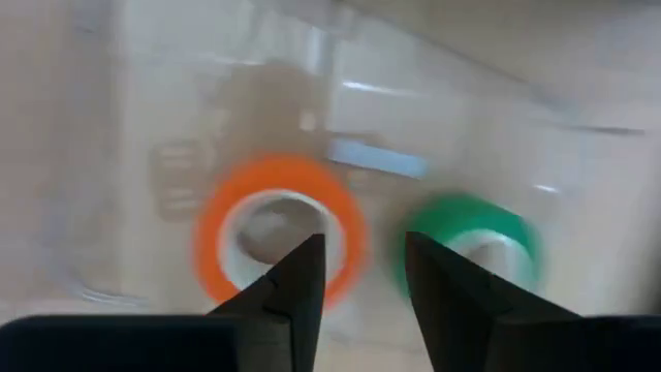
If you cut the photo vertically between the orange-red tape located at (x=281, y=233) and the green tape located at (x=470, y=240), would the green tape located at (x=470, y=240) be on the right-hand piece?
Yes
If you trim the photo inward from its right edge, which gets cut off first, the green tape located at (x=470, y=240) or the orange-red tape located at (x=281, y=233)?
The green tape
